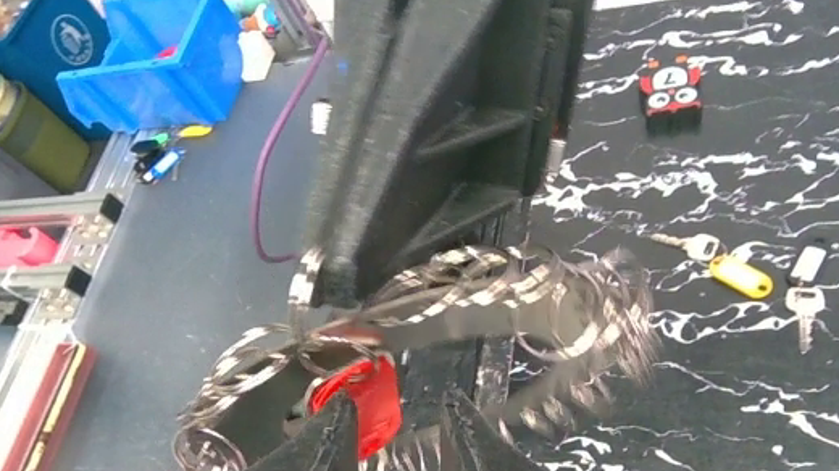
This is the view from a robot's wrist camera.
the yellow-headed key @ (736, 271) horizontal side vs hand ... Right
the silver key @ (802, 295) horizontal side vs hand ... Right
the red key @ (362, 400) horizontal offset from tool tip ... Left: 8 millimeters
fingers to the silver key @ (802, 295) forward along the approach axis ... 242 millimeters
the red key @ (362, 400) distance to camera ... 140 millimeters
